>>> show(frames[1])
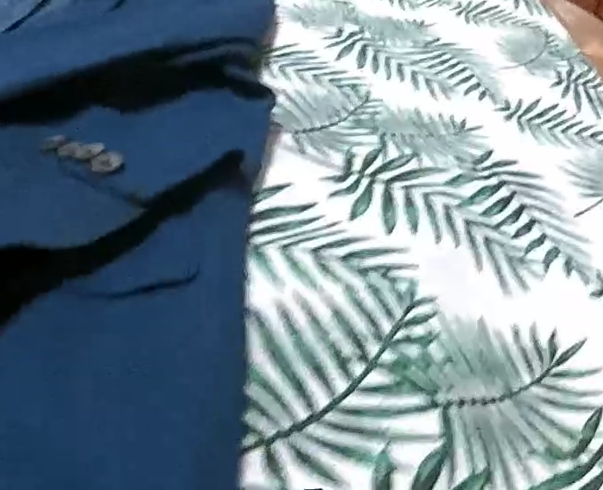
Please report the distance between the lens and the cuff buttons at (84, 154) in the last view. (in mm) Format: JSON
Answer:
{"estimate_mm": 218}
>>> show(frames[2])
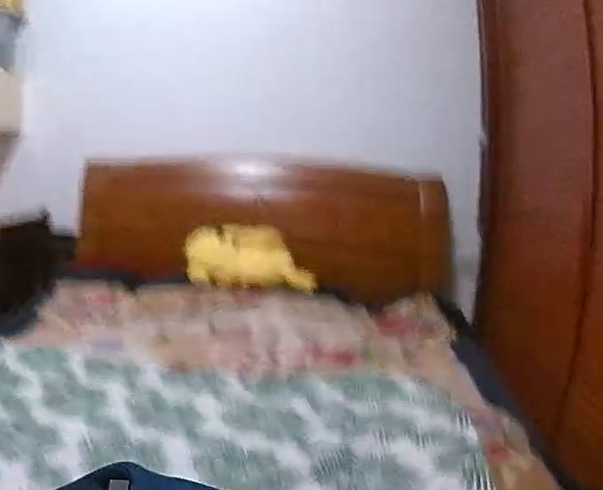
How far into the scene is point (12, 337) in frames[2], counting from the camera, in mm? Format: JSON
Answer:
{"estimate_mm": 1361}
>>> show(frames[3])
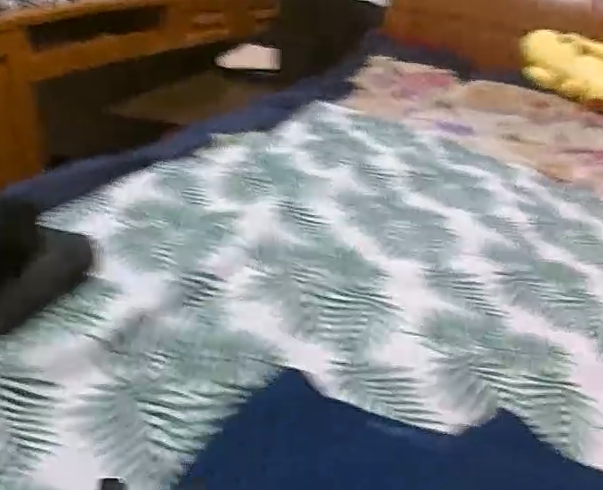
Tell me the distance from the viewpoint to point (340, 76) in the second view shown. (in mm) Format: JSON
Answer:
{"estimate_mm": 2139}
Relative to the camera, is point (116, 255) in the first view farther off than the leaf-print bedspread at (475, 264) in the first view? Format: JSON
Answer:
{"estimate": false}
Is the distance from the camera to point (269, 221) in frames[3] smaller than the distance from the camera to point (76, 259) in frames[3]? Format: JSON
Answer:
{"estimate": false}
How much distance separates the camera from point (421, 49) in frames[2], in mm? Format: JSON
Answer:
{"estimate_mm": 2104}
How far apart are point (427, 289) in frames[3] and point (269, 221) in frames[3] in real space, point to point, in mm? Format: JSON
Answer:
{"estimate_mm": 196}
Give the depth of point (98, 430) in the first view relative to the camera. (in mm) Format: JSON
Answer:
{"estimate_mm": 127}
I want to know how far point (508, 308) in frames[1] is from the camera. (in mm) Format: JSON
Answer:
{"estimate_mm": 221}
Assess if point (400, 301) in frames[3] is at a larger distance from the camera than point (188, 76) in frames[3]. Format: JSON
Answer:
{"estimate": false}
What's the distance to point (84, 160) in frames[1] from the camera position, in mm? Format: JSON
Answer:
{"estimate_mm": 216}
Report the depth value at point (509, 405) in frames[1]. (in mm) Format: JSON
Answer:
{"estimate_mm": 177}
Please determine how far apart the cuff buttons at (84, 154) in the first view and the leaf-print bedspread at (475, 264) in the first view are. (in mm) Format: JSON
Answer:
{"estimate_mm": 176}
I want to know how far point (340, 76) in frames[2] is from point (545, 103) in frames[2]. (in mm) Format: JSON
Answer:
{"estimate_mm": 1001}
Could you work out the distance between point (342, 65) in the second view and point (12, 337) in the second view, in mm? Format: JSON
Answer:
{"estimate_mm": 1592}
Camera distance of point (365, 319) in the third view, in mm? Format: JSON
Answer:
{"estimate_mm": 494}
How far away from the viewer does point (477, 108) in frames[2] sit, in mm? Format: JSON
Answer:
{"estimate_mm": 2116}
